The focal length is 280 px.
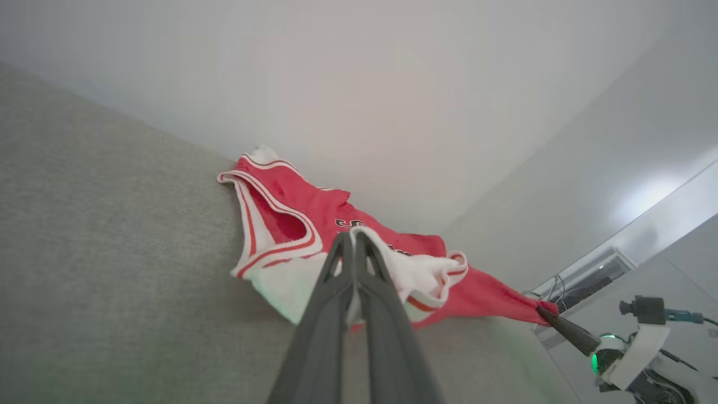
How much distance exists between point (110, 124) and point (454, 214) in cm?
66.1

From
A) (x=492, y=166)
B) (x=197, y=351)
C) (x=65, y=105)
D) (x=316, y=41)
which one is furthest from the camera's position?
(x=492, y=166)

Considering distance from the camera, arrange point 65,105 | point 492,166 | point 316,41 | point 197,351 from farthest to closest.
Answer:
point 492,166
point 316,41
point 65,105
point 197,351

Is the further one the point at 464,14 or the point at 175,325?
the point at 464,14

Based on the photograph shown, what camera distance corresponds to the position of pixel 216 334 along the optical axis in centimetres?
16.4

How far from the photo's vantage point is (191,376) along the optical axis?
0.14 metres

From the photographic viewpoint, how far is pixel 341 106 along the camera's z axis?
1.528ft

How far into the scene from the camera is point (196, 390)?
0.14m

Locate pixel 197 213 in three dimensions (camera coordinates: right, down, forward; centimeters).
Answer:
(-13.4, 1.8, 22.7)

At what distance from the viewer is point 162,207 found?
20.9 centimetres

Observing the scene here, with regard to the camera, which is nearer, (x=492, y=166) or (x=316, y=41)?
(x=316, y=41)

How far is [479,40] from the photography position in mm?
438

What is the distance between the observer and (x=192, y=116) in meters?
0.42

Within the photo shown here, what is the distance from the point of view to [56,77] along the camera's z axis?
0.34m

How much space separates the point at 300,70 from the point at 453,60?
0.814 feet

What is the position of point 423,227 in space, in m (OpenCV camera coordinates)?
(0.162, 0.089, 0.702)

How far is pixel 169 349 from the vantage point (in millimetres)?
143

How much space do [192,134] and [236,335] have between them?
0.37 meters

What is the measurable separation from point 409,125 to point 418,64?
11.1 cm

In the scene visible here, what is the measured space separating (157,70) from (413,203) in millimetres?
528

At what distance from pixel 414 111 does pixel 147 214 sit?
428 mm

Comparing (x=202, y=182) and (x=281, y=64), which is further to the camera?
(x=281, y=64)

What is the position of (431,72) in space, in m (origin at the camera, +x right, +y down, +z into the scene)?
(0.120, -0.199, 0.457)
